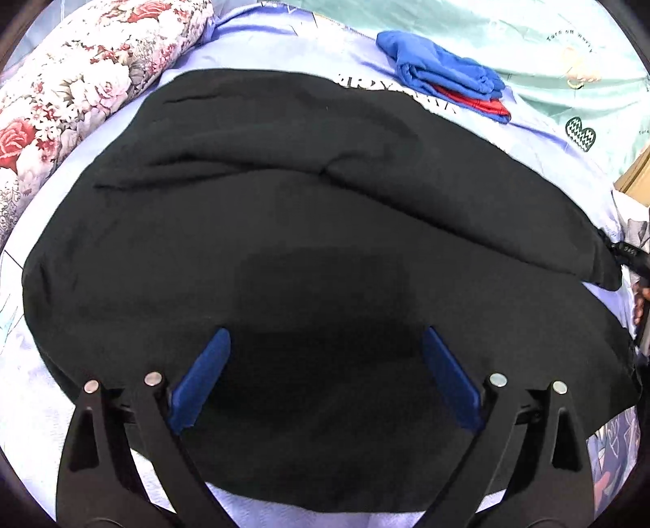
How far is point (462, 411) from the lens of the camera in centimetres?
6.7

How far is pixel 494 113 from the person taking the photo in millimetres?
282

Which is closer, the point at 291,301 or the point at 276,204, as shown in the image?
the point at 291,301

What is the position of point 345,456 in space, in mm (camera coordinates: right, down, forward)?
(10, 91, 87)

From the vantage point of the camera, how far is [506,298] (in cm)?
14.1

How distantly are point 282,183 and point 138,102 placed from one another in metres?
0.286

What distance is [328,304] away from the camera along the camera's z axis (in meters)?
0.122

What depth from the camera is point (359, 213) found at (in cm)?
15.2

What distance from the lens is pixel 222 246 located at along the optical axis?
0.422ft

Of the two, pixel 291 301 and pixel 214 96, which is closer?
pixel 291 301

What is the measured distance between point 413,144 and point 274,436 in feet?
0.693

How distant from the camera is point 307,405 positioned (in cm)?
9.8

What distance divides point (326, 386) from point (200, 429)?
0.065m

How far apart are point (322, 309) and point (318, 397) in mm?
43

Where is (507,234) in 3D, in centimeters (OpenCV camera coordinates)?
(14.9, -1.9, 16.4)

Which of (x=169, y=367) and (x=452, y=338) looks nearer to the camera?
(x=169, y=367)

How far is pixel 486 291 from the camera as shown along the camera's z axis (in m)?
0.140

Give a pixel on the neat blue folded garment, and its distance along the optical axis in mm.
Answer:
[443, 77], 254 mm

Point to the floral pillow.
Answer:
[81, 89]
